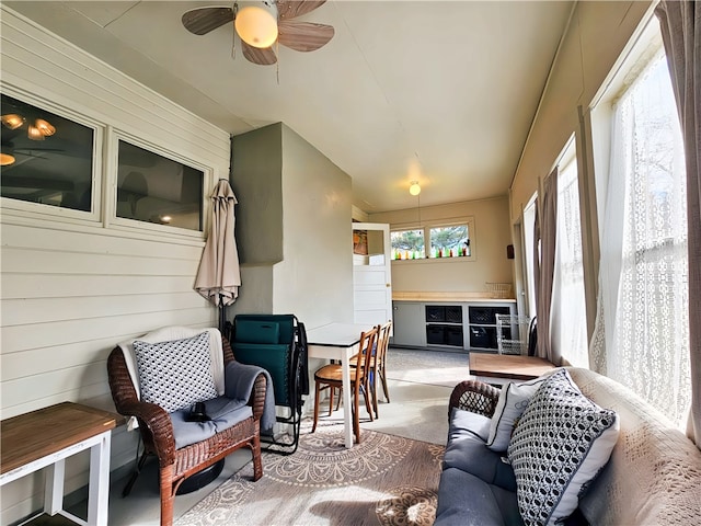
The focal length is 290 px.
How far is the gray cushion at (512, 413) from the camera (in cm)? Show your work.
Edge pixels: (537, 378), (497, 452)
Real size ≈ 40.3 cm
Size in the image = √((537 − 497)² + (452 − 378)²) = 84 px
Depth = focal length × real size / size in the image = 290 × 40.3 / 84 = 139.1 cm
